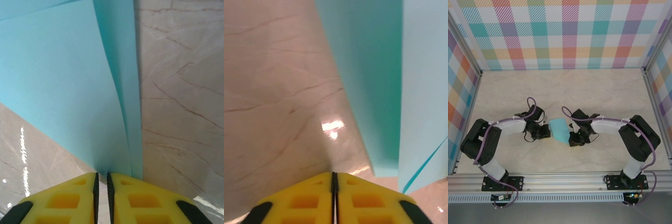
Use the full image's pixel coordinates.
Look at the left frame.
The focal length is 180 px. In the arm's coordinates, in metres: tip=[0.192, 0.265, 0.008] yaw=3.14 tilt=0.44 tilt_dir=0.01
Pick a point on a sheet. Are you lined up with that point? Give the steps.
Sheet: pixel (47, 69)
Going straight down, the gripper lands at: (104, 180)
Offset right in the image ≈ -0.022 m
Offset up in the image ≈ 0.055 m
Image right, in the arm's axes = (cos(yaw), sin(yaw)) = (cos(3.14), sin(3.14)) = (-1.000, 0.002)
Image up, in the arm's axes = (-sin(yaw), cos(yaw)) = (-0.002, -1.000)
Move = offset right · image right + offset up · image up = -0.022 · (-1.000, 0.002) + 0.055 · (-0.002, -1.000) = (0.022, -0.055) m
New position = tip + move = (0.192, 0.265) + (0.022, -0.055) = (0.214, 0.210) m
Distance to move = √(0.022² + (-0.055)²) = 0.059 m
Lined up (within 0.02 m)? 0.059 ≥ 0.02, so no
